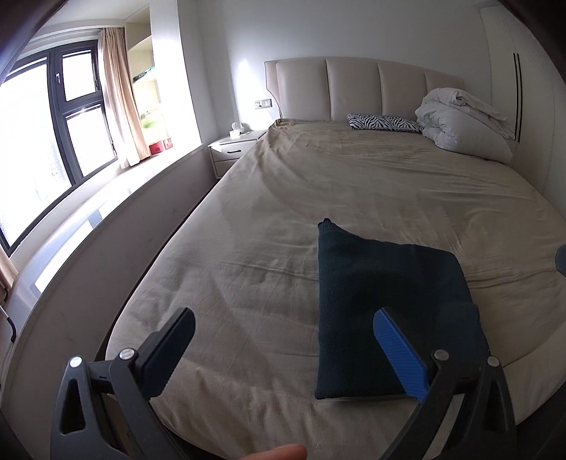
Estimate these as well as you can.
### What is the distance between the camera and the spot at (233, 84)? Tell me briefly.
Maybe 1.60 m.

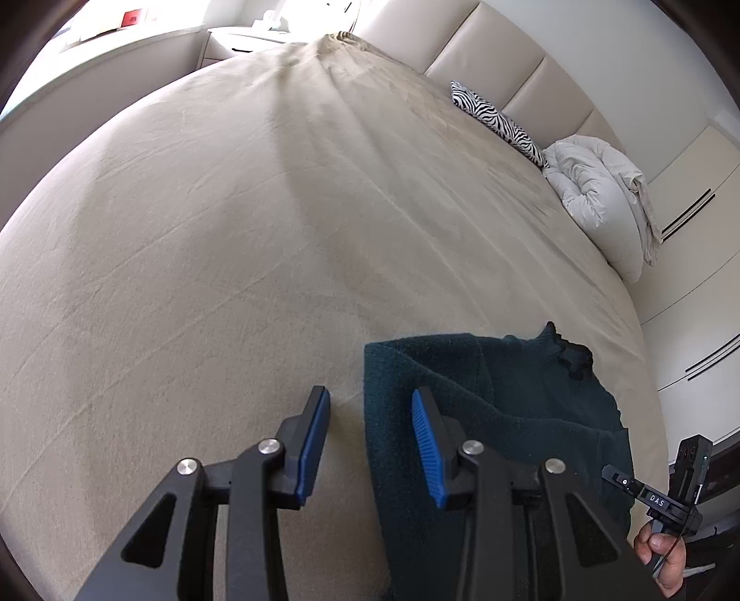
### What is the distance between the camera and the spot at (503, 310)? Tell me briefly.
Maybe 0.24 m.

